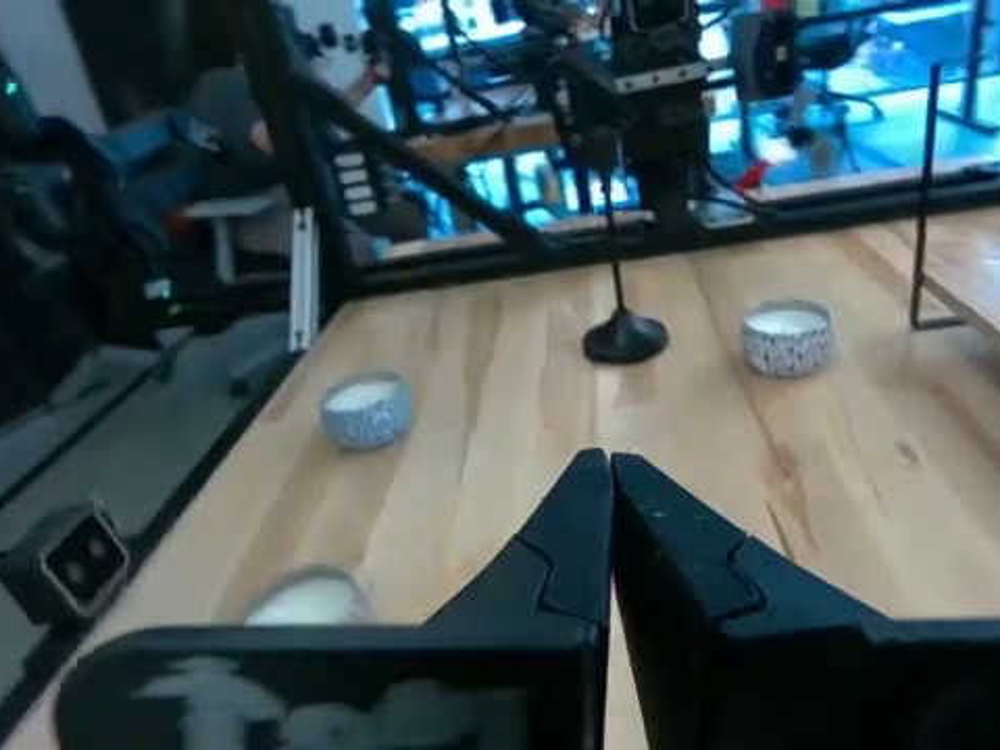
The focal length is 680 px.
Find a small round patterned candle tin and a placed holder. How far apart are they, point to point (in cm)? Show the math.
Small round patterned candle tin: at (784, 326), depth ≈ 45.9 cm
Placed holder: at (367, 403), depth ≈ 45.8 cm
Offset in the image plane ≈ 28.7 cm
Depth offset = 45.9 - 45.8 = 0.1 cm
Total distance = sqrt(offset in the image plane^2 + depth offset^2) = sqrt(28.7^2 + 0.1^2) = 28.7 cm
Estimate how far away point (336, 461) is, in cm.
46.6
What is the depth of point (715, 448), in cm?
40.8
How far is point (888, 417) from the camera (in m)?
0.407
